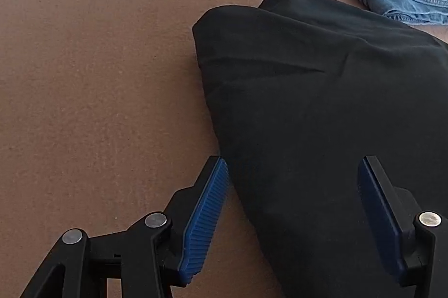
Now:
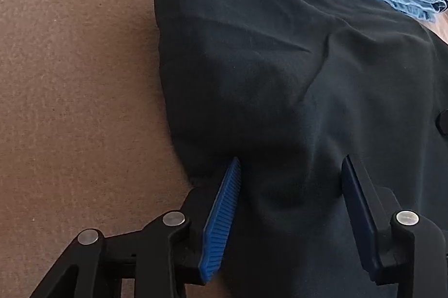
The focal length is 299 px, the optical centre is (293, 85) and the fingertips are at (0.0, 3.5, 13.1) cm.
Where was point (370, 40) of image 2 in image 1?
[387, 53]
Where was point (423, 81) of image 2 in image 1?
[439, 85]
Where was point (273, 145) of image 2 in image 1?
[296, 154]
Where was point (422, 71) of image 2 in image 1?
[438, 77]
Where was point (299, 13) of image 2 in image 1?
[317, 40]
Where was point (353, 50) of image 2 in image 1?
[370, 64]
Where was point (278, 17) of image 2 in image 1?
[298, 46]
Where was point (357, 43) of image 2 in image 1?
[374, 58]
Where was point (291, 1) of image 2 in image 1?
[311, 31]
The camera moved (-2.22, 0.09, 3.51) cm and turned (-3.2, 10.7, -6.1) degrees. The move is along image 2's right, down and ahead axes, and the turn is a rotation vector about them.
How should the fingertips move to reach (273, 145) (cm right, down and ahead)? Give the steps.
Same point in image 1: (296, 154)
Lens distortion: small
Without the rotation = (296, 154) rotated by (3.2, -10.7, 6.1) degrees = (233, 135)
Disparity in x = 233 − 273 = -40 px
Pixels from centre = 233 − 293 = -60 px
Depth = (focal length × move right − pixels from centre × move ahead) ÷ disparity = (299 × (-2.22) − (-60) × 3.51) ÷ (-40) = (-663.78 − (-210.6)) ÷ (-40) = -453.18 ÷ (-40) = 11.3 cm
Right of the camera = (x − centre x) × depth ÷ focal length = (273 − 293) × 11.3 ÷ 299 = -0.8 cm
Down from the camera = (y − centre y) × depth ÷ focal length = (145 − 85) × 11.3 ÷ 299 = 2.3 cm
From the fingertips = (right, down, depth) − fingertips = (-0.8, 2.3, 11.3) − (0.0, 3.5, 13.1) = (-0.8, -1.2, -1.8) cm
Between the fingers? maybe
